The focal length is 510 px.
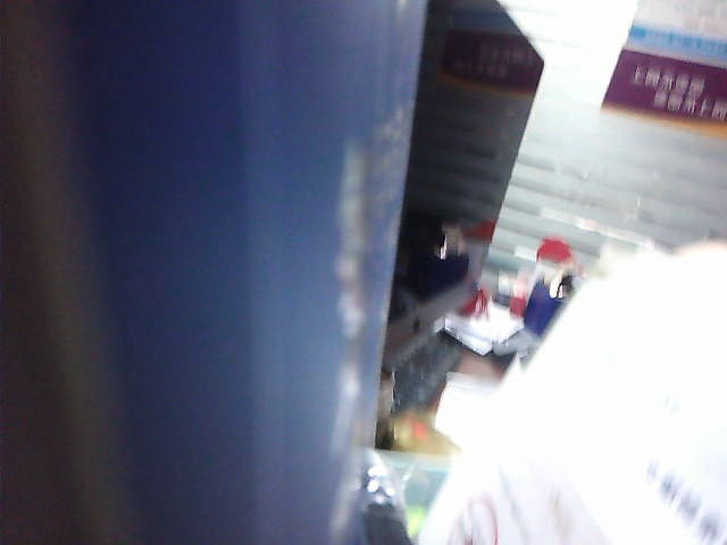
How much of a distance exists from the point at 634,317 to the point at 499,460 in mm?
80

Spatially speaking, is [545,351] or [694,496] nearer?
[694,496]

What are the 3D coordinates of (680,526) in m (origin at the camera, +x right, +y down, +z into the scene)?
(0.087, 0.071, 0.145)

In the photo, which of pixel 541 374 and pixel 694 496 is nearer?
pixel 694 496

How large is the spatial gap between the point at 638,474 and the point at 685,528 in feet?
0.073

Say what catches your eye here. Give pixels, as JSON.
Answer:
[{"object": "blue book", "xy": [228, 274]}]

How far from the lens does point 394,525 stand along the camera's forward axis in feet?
0.257

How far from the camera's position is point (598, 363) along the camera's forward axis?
207 mm

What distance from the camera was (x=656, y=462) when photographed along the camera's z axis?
164 millimetres

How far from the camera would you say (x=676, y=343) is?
19.1 cm

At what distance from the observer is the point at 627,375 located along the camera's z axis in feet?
0.637

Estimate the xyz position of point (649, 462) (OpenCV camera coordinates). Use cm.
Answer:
(8.8, 6.0, 16.5)

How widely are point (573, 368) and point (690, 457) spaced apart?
0.195 feet

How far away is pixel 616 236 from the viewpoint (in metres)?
1.121

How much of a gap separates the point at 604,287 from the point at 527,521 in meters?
0.112

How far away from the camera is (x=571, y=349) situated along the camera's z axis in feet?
0.729

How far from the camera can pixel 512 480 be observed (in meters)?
0.192

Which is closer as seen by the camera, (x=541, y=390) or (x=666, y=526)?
(x=666, y=526)
